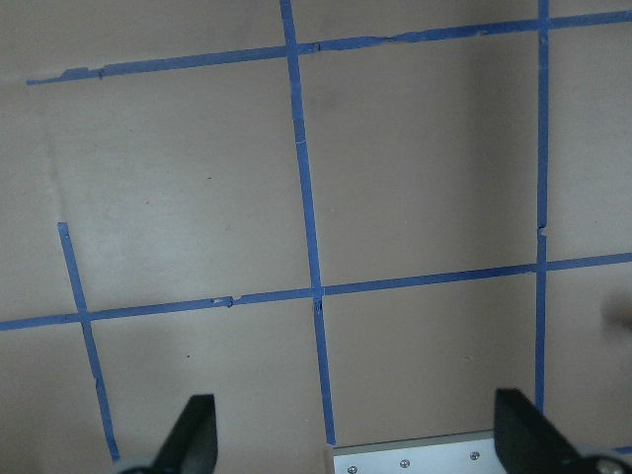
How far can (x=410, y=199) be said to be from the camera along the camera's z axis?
46.5 centimetres

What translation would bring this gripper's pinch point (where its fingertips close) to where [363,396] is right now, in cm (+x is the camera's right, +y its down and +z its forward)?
(4.0, 12.1, 35.4)

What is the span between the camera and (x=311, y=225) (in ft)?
1.536

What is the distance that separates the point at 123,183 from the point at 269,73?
0.178 m

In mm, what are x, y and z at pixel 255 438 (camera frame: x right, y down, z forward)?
(-71, 230, 523)

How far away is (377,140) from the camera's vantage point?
17.76 inches

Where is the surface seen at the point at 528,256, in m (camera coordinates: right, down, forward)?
(0.221, 0.020, 0.483)

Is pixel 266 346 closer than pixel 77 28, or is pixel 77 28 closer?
pixel 77 28

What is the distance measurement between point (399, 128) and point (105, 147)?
11.28 inches

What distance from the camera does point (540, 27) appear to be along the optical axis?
1.413ft

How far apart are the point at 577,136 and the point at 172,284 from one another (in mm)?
436

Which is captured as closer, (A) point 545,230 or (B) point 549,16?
(B) point 549,16

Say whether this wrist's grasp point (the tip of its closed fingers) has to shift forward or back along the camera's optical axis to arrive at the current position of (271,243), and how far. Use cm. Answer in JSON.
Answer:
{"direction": "forward", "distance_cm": 31.1}

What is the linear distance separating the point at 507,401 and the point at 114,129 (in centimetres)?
42.4

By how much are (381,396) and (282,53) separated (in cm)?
37.5

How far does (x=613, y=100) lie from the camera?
0.448 metres

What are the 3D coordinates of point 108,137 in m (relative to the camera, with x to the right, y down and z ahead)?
(-0.202, -0.096, 0.443)

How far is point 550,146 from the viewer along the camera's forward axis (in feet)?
1.500

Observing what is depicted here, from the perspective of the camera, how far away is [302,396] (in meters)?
0.512

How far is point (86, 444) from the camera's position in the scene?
519 mm

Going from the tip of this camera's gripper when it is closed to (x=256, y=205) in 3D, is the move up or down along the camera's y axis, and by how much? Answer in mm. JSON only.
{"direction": "up", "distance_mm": 89}

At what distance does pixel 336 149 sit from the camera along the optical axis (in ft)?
1.482

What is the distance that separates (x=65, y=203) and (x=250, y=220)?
183 millimetres

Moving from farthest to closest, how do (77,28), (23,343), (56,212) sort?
(23,343) → (56,212) → (77,28)

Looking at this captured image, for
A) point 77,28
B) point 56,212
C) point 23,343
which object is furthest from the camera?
point 23,343

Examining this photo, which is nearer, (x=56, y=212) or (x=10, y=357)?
(x=56, y=212)

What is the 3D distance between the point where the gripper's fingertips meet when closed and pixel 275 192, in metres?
0.321
